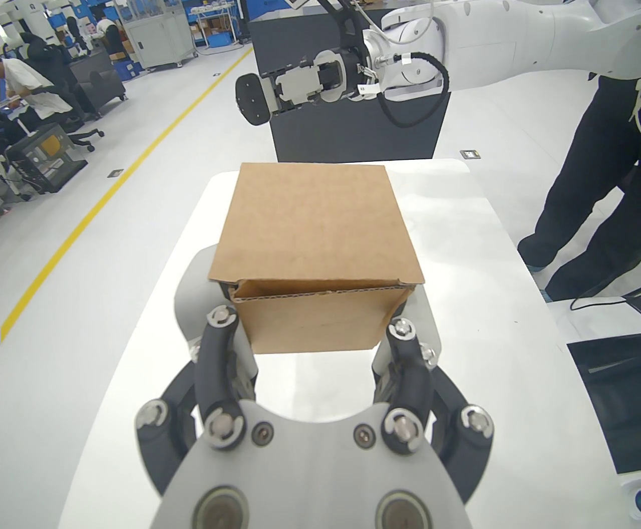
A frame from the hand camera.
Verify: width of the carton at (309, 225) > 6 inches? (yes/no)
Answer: no
